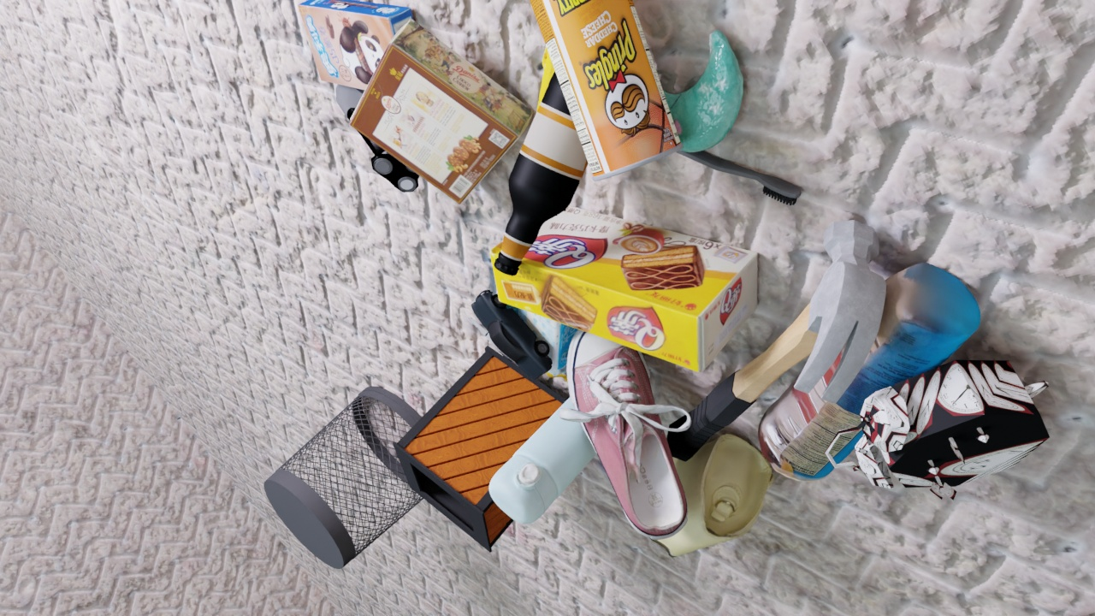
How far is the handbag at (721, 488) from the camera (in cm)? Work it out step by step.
Edges: (715, 437), (715, 545)
Physical size parallel to the image plane ≈ 11.5 cm
Size in pixels = 545 - 437 = 108 px
Focal length ≈ 780 px
Depth = focal length * physical size / size in pixels = 780 * 11.5 / 108 = 83.1 cm
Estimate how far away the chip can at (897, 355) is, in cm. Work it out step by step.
Edges: (958, 277), (772, 465)
Physical size parallel to the image plane ≈ 21.9 cm
Size in pixels = sqrt((958 - 772)^2 + (465 - 277)^2) = 264 px
Depth = focal length * physical size / size in pixels = 780 * 21.9 / 264 = 64.7 cm
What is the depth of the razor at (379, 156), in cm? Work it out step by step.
Edges: (338, 85), (409, 192)
Physical size parallel to the image plane ≈ 14.7 cm
Size in pixels = sqrt((409 - 338)^2 + (192 - 85)^2) = 128 px
Depth = focal length * physical size / size in pixels = 780 * 14.7 / 128 = 89.6 cm
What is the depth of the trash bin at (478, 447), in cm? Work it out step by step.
Edges: (537, 379), (435, 508)
Physical size parallel to the image plane ≈ 20.8 cm
Size in pixels = sqrt((537 - 435)^2 + (508 - 379)^2) = 164 px
Depth = focal length * physical size / size in pixels = 780 * 20.8 / 164 = 98.9 cm
